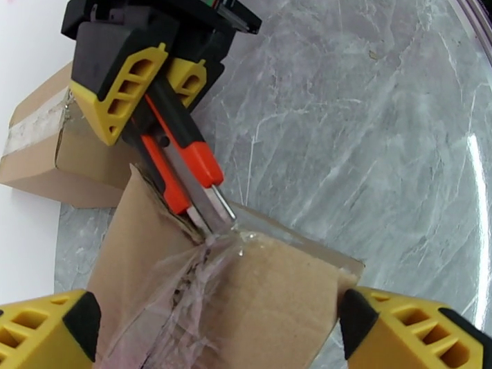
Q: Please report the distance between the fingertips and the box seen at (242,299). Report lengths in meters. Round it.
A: 0.02 meters.
